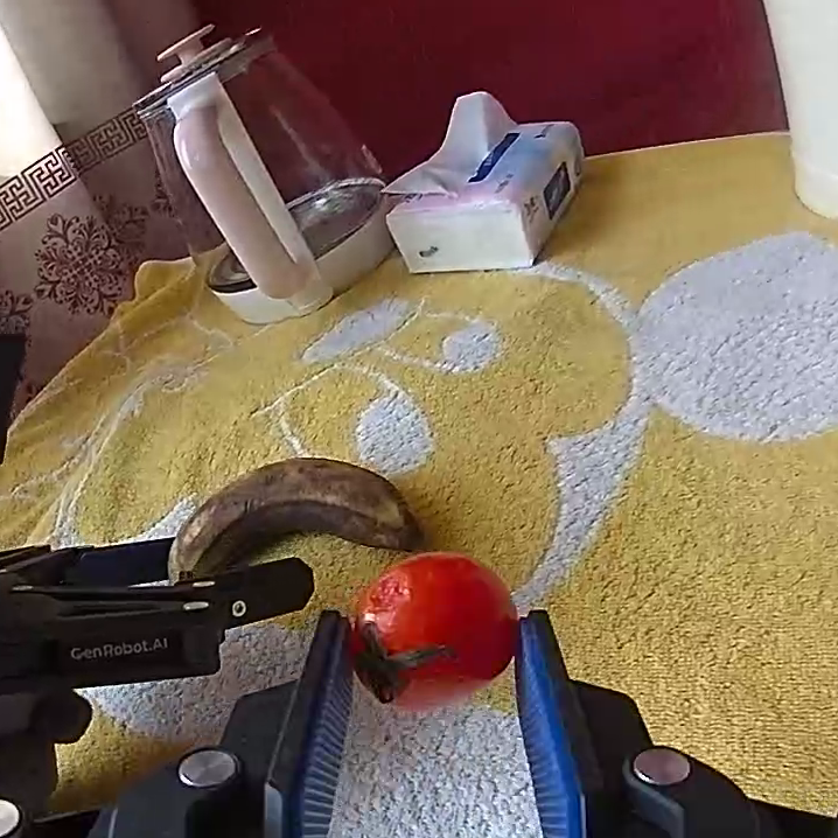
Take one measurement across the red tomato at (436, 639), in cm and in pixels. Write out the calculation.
True span ~ 2.8 cm
Endpoints: (393, 566), (469, 694)
Apparent span = sqrt((469 - 393)**2 + (694 - 566)**2) = 149 px
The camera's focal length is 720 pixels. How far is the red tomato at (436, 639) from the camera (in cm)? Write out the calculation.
Distance from the camera = focal length * true span / apparent span = 720 * 2.8 / 149 = 13.5 cm
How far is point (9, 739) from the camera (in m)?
0.190
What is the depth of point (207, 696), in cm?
25.4
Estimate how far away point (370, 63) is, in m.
0.941
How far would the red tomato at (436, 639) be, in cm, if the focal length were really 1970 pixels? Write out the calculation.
Distance from the camera = focal length * true span / apparent span = 1970 * 2.8 / 149 = 37.0 cm
